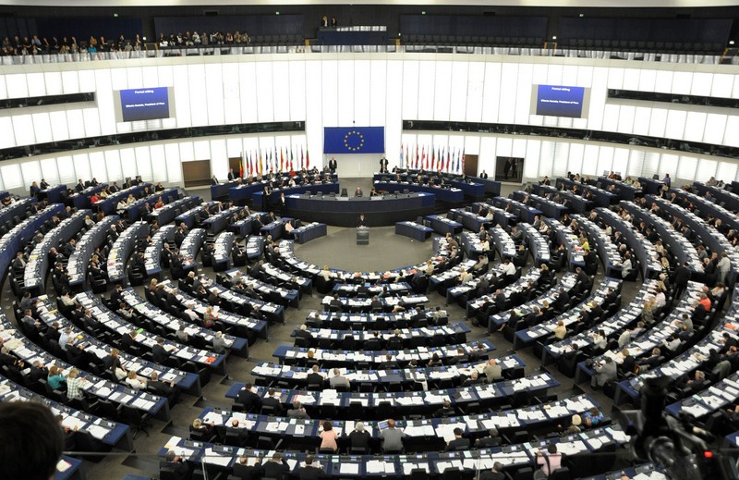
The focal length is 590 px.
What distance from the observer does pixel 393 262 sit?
26953mm

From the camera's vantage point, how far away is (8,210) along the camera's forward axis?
2702 cm

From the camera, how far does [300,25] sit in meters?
41.8

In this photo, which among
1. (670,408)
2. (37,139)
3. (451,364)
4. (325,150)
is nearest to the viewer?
(670,408)

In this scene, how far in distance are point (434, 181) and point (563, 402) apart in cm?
2226

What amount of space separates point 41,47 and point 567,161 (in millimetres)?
33012

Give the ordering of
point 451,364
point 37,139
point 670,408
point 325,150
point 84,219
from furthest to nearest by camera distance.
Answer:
point 325,150 > point 37,139 > point 84,219 > point 451,364 > point 670,408

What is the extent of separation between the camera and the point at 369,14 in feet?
138

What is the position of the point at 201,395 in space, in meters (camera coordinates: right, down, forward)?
(-4.47, 4.14, 15.78)

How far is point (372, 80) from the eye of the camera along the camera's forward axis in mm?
39031

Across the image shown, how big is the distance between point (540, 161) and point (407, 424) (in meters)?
28.8

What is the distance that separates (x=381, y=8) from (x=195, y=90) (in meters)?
14.6

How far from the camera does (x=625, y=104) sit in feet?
116

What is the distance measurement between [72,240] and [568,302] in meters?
19.7

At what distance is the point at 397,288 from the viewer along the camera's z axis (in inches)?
861

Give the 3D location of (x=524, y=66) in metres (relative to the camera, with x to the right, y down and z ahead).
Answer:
(9.69, -10.87, 37.06)

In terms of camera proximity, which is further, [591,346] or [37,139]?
[37,139]

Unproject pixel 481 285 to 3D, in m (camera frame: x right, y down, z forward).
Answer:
(4.06, 1.64, 21.41)

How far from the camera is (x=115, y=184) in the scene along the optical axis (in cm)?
3284

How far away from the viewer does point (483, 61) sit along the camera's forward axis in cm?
3769

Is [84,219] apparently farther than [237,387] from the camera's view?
Yes

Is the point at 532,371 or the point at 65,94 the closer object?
the point at 532,371

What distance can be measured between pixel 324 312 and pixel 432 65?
78.4ft
